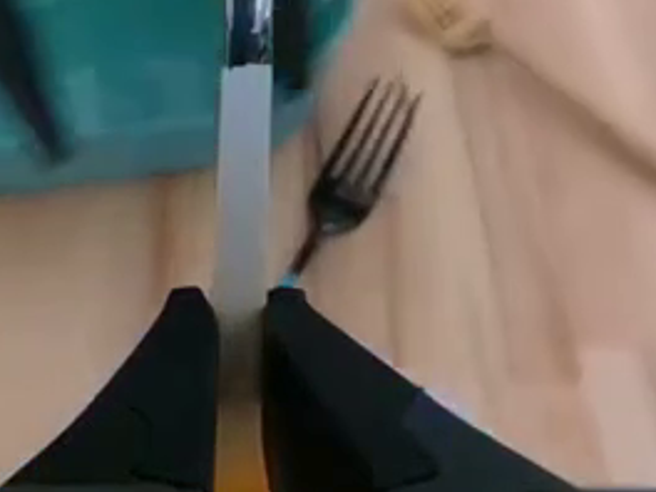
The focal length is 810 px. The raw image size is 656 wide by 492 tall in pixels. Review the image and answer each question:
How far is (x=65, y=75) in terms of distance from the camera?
354mm

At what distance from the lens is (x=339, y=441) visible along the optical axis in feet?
0.24

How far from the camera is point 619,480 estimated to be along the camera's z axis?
0.995 ft

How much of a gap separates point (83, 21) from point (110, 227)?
11.6 centimetres

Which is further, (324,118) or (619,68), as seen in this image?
(619,68)

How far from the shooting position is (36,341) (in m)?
0.30

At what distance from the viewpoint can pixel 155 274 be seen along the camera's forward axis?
0.32 metres

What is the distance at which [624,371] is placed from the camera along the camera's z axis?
1.058 feet

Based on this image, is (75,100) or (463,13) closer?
(75,100)

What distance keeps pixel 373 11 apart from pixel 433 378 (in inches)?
7.23

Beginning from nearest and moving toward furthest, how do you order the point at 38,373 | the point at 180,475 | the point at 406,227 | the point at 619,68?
1. the point at 180,475
2. the point at 38,373
3. the point at 406,227
4. the point at 619,68

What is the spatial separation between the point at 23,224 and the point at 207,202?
77 mm

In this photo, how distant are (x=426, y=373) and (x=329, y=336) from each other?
0.736 feet

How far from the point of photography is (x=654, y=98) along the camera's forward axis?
0.39 meters

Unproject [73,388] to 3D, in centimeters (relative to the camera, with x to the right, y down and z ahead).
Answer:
(-9.4, 5.3, 29.0)

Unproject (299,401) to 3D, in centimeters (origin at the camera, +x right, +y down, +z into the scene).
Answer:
(-0.3, 1.6, 8.5)

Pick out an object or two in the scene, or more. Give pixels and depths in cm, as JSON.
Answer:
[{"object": "thin wooden stick", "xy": [634, 160], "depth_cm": 36.9}, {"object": "orange-handled utensil", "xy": [244, 127], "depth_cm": 9.8}, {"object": "fork", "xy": [346, 167], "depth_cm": 34.6}]

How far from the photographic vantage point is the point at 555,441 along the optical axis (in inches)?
12.07
